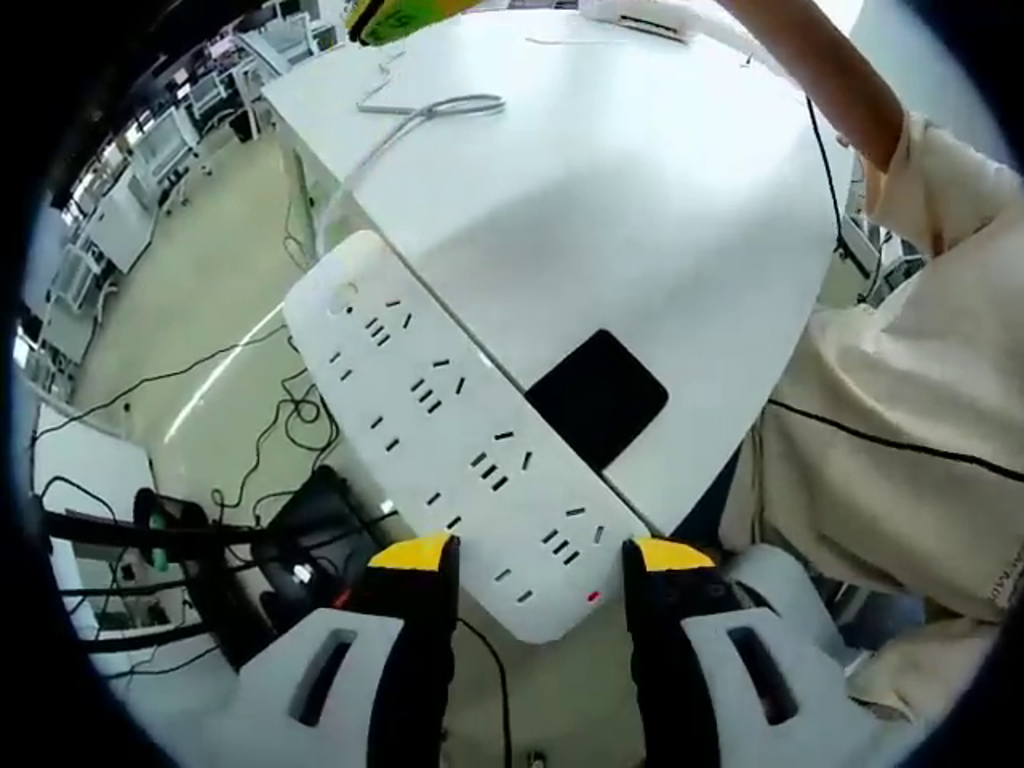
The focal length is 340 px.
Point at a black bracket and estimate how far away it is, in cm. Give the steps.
Pixel: (596, 396)
Opposite edges: (563, 360), (636, 436)
Size in the image = sqrt((636 - 563)^2 + (436 - 360)^2) = 105 px
Physical size: about 5.0 cm
Depth = focal length * physical size / size in the image = 340 * 5.0 / 105 = 16.2 cm
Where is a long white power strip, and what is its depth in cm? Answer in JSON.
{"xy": [448, 426], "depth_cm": 13.5}
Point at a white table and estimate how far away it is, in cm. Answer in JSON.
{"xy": [642, 208], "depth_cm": 20.4}
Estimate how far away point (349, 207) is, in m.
0.198
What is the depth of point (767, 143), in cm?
30.1
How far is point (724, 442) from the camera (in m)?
0.154
